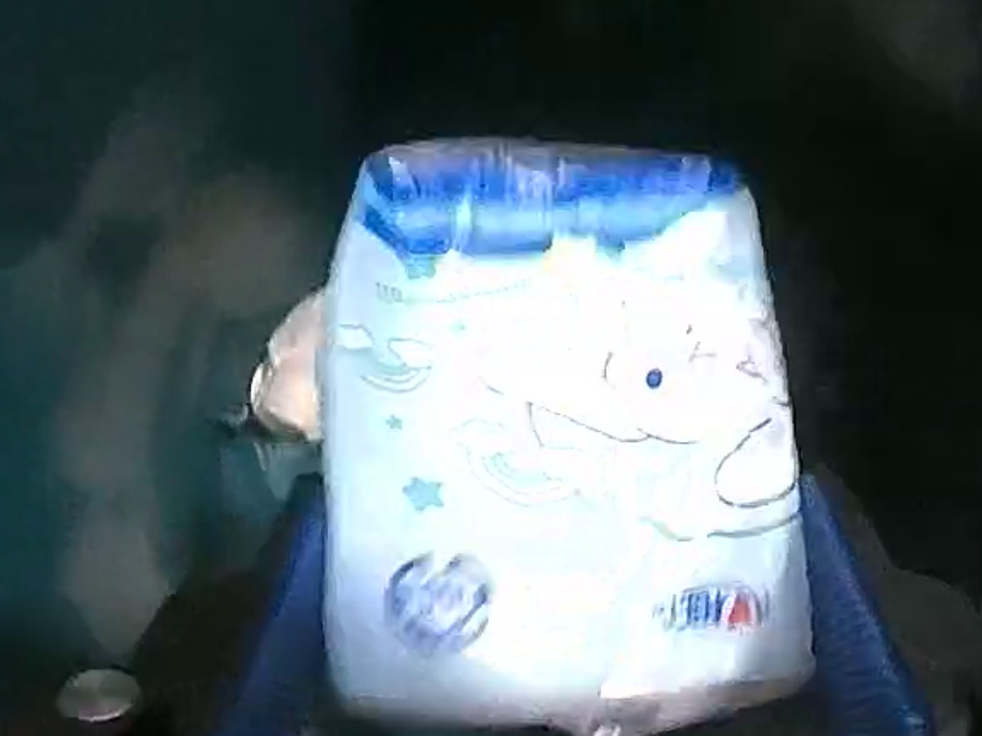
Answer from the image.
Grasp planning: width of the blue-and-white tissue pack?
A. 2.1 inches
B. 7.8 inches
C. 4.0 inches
A. 2.1 inches
